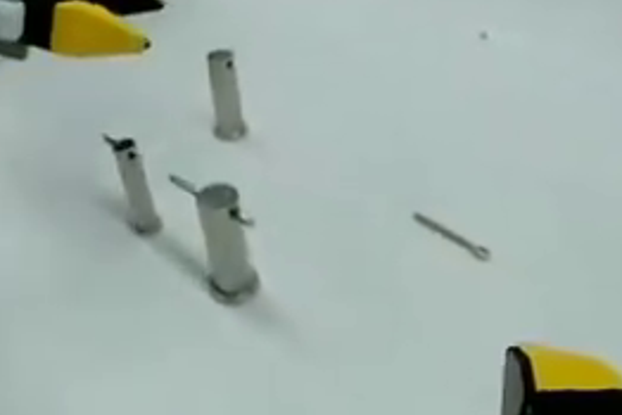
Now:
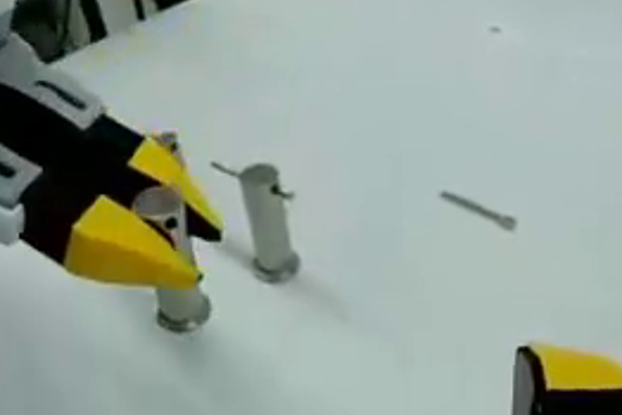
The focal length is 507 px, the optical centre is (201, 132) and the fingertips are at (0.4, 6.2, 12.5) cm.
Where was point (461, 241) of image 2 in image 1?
[430, 268]
